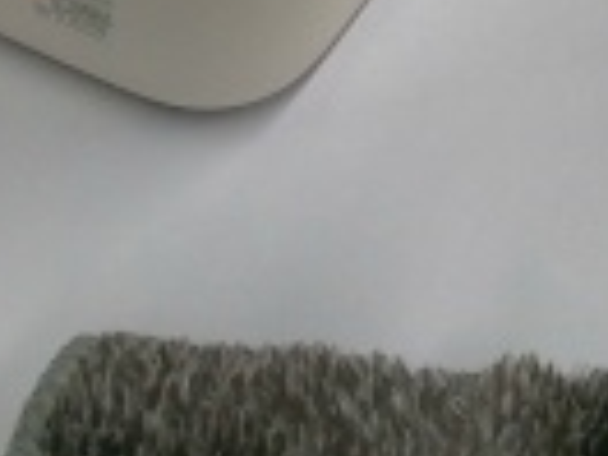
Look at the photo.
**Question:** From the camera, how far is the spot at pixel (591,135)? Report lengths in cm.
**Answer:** 24.6 centimetres

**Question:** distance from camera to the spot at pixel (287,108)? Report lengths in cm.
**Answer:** 24.6 centimetres

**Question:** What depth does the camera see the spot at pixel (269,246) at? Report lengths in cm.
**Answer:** 22.5 centimetres

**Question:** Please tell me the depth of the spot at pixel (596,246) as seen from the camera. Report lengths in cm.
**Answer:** 22.9 centimetres

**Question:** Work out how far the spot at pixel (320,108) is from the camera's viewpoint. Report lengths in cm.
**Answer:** 24.6 centimetres

